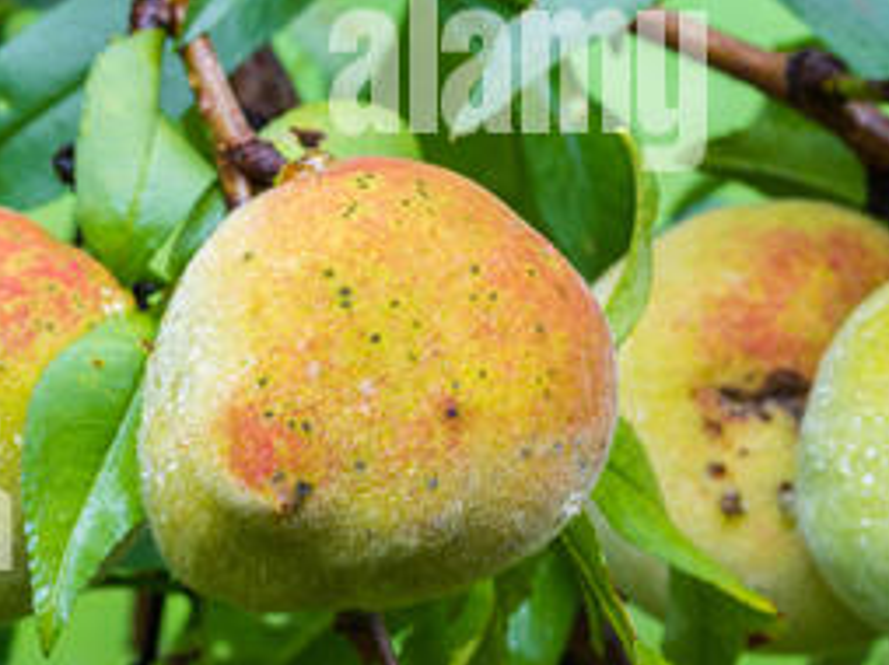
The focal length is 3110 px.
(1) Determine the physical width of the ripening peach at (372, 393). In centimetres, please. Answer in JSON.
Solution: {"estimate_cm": 6.1}
